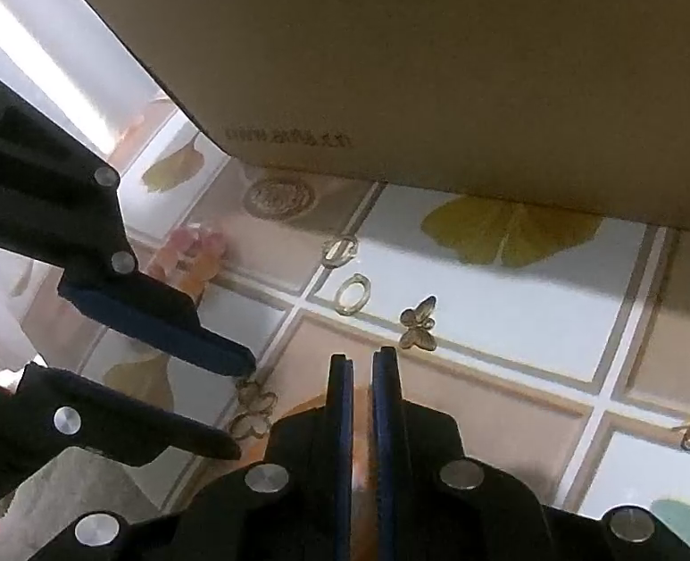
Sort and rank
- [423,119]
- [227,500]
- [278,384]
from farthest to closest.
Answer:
[278,384] → [423,119] → [227,500]

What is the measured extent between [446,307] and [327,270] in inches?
1.83

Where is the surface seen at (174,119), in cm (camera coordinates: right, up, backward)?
(-10.7, 9.9, -32.0)

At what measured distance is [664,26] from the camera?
0.07m

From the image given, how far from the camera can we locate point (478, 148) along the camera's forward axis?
0.14 metres

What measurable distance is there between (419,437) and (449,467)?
0.037 ft

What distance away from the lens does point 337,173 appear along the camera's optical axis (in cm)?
19.8

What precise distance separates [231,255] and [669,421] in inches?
6.33

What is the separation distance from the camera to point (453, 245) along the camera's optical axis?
0.507 feet

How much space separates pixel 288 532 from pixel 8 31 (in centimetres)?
132.1

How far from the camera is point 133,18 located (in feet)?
0.55

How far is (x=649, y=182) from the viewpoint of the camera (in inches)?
4.32

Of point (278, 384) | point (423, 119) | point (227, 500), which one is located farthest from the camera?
point (278, 384)

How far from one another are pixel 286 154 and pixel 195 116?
1.97 inches

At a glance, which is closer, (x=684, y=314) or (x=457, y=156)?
(x=684, y=314)

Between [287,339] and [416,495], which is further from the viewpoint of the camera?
[287,339]

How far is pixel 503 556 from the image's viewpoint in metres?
0.07

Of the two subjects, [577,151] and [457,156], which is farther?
[457,156]

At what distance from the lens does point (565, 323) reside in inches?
4.83

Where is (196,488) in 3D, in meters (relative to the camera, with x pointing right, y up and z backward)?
(-0.044, -0.062, -0.151)

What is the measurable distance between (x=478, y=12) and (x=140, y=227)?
8.45 inches

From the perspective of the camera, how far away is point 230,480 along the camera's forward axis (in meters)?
0.08

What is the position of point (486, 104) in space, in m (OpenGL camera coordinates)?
(0.033, 0.040, -0.118)
